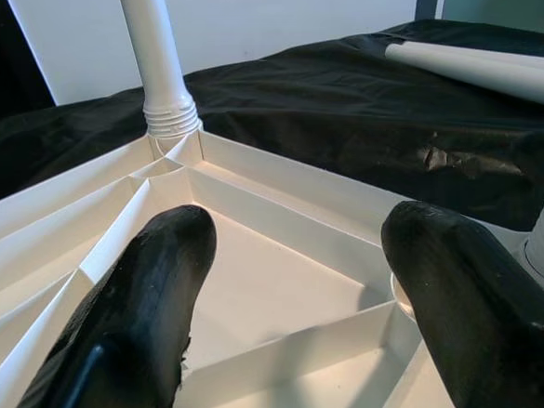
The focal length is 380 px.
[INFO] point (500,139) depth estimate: 34 centimetres
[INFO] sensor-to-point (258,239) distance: 24 centimetres
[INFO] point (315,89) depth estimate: 47 centimetres
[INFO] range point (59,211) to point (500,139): 36 centimetres
